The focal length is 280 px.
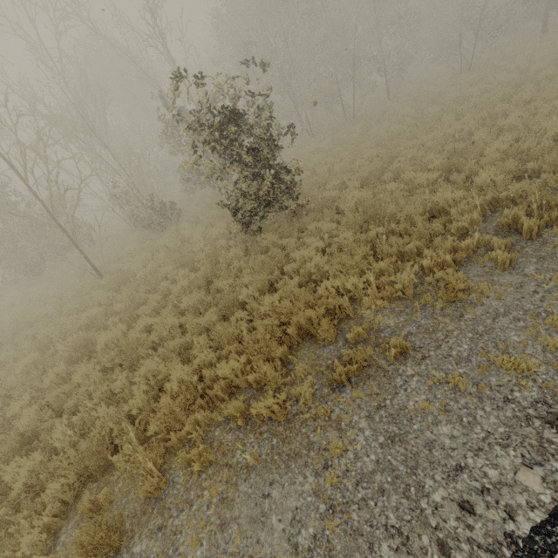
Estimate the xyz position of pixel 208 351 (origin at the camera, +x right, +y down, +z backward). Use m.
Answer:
(-1.44, 1.49, -5.73)

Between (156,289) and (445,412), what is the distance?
895 centimetres

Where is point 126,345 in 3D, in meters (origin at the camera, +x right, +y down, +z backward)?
(-3.58, 1.57, -6.56)

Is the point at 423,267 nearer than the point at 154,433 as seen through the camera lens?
No

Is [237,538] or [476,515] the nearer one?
[476,515]

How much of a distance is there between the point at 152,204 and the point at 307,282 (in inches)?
482

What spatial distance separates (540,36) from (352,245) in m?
26.0

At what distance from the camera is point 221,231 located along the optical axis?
11.1m

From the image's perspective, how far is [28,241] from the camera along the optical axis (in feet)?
54.7

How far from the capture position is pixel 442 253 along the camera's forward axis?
5.07 m

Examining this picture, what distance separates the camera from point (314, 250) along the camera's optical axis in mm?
6879

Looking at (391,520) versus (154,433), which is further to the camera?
(154,433)

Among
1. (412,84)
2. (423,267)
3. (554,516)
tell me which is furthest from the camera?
(412,84)

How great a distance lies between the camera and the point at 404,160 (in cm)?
1054

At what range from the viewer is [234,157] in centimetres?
810

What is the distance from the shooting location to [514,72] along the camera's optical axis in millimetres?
14695

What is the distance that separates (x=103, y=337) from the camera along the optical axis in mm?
7266

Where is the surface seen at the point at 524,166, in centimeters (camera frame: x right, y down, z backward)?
(619, -283, -704)

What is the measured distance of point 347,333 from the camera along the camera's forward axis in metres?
4.93

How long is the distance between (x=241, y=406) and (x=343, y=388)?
154 cm

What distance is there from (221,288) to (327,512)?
18.8 feet

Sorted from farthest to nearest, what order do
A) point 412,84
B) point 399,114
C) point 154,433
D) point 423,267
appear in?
point 412,84
point 399,114
point 423,267
point 154,433

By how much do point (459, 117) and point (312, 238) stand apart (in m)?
9.74
